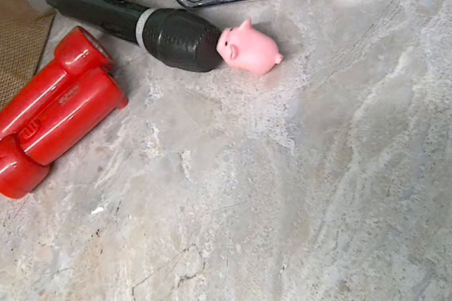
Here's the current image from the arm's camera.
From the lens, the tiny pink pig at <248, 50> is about 29.8 cm away.
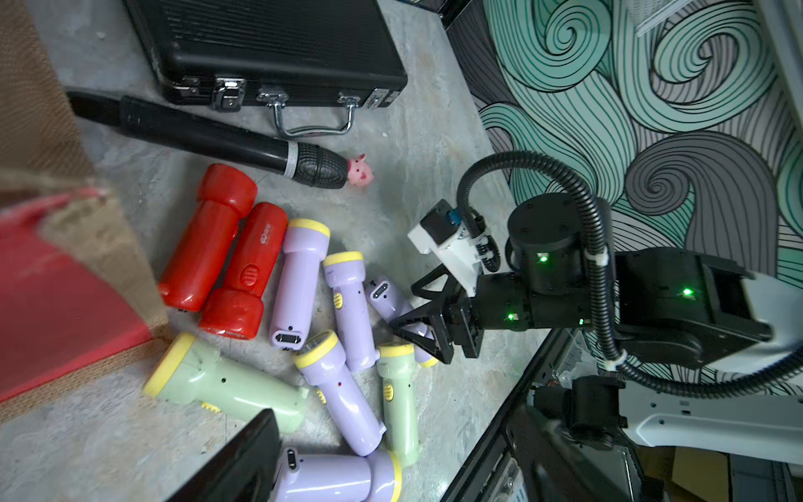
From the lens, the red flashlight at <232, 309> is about 23.8 cm away.
